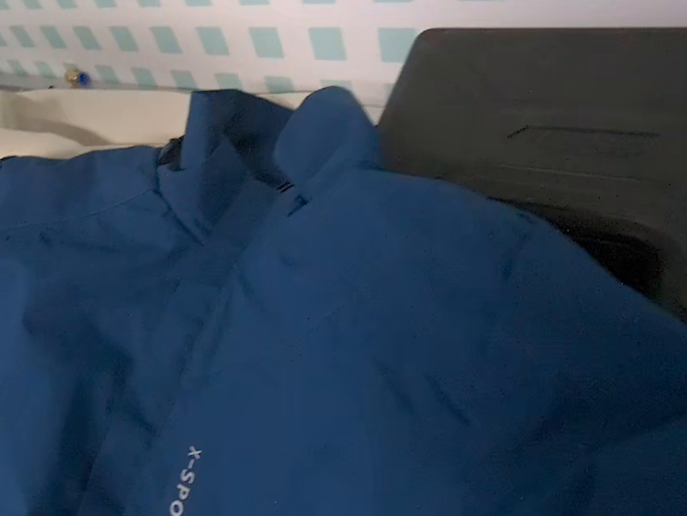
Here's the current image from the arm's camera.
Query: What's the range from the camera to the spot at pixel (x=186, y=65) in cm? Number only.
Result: 56.9
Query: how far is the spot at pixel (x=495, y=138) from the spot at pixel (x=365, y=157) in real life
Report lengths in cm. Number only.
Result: 8.8
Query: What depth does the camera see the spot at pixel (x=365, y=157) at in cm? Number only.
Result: 31.7
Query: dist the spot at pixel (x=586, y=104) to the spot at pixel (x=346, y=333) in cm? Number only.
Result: 19.4
